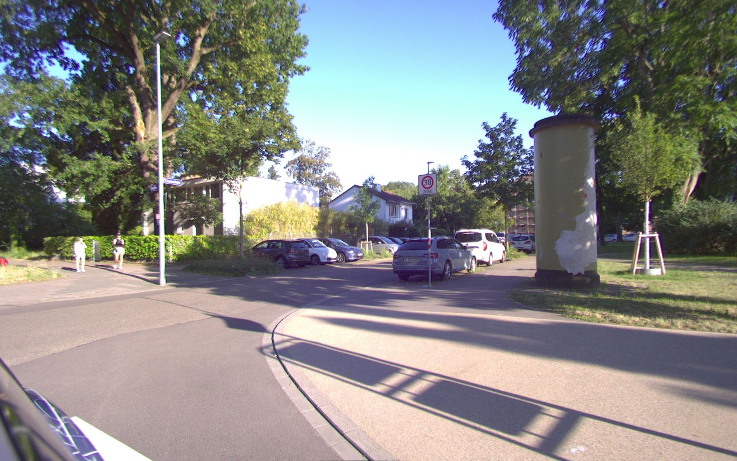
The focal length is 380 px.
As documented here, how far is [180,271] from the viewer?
1797 centimetres

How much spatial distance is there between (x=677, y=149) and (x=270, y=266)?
15.4m

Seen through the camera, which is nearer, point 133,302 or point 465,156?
point 133,302

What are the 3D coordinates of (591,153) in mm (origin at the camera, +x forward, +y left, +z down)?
(9272, -5536, -1773)

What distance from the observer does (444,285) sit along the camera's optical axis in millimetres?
11123

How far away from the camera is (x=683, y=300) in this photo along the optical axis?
701 cm

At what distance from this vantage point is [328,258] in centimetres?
2130

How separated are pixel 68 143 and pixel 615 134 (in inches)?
1408

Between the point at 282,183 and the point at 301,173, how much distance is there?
91.3ft

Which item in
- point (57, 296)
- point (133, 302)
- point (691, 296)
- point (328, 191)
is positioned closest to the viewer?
point (691, 296)

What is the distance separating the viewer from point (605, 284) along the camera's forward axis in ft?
31.4

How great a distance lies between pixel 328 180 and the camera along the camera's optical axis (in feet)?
204

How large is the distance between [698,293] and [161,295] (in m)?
13.3

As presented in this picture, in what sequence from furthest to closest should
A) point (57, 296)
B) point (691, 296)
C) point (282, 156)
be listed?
point (282, 156) → point (57, 296) → point (691, 296)

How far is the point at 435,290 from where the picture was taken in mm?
10556

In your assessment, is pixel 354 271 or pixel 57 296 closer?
pixel 57 296

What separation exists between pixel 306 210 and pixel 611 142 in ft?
67.8

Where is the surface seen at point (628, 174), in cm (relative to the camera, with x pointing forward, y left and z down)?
(1239, -861, -173)

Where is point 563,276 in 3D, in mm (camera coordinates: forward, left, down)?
(9305, -4872, 1122)

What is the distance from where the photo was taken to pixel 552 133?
9.52m

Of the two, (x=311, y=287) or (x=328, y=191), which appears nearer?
(x=311, y=287)

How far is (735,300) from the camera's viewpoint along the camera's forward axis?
7.13 meters

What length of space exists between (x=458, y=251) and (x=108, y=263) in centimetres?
2120
